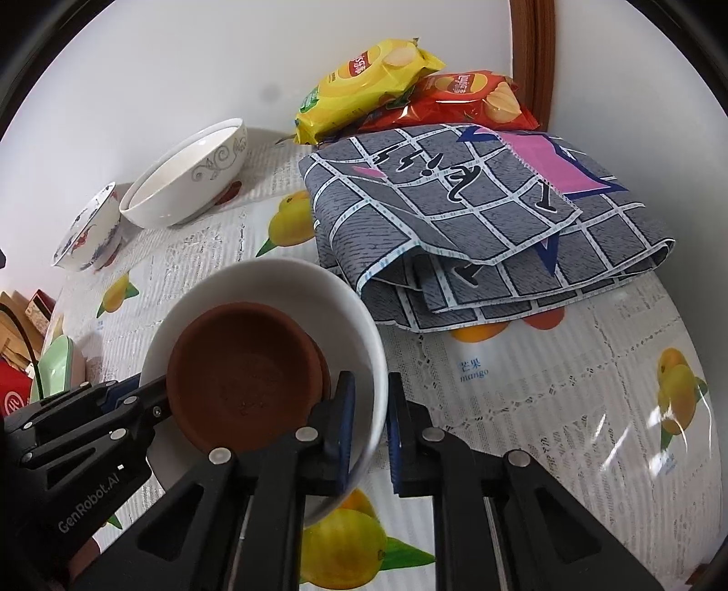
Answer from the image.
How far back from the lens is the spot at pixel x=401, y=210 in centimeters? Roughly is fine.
14
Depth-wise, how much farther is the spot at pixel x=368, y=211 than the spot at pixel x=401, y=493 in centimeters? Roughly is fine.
6
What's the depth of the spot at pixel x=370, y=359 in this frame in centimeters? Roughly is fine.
10
